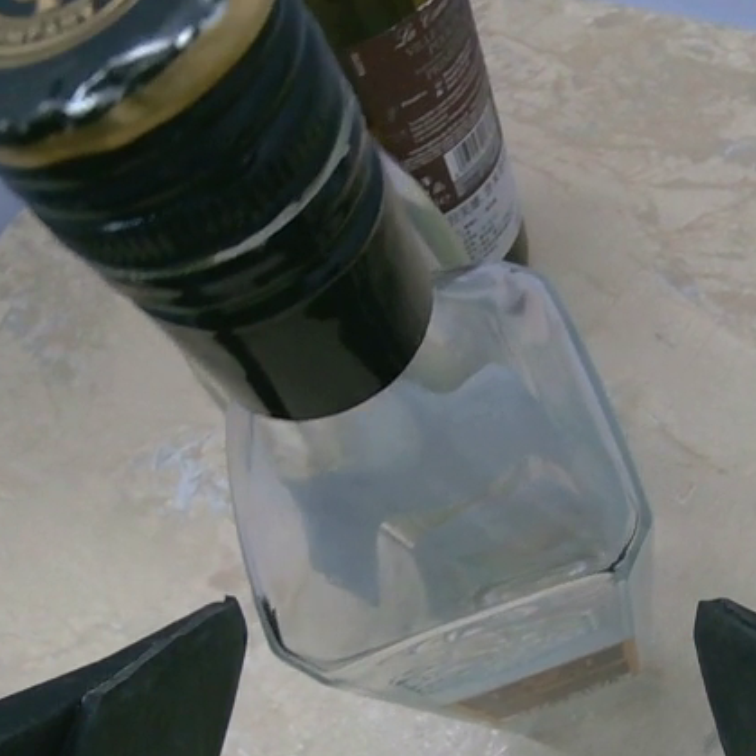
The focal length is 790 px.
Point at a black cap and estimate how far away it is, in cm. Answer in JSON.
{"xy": [145, 96], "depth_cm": 5.2}
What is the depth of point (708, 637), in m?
0.14
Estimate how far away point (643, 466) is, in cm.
32.2
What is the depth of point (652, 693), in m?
0.29
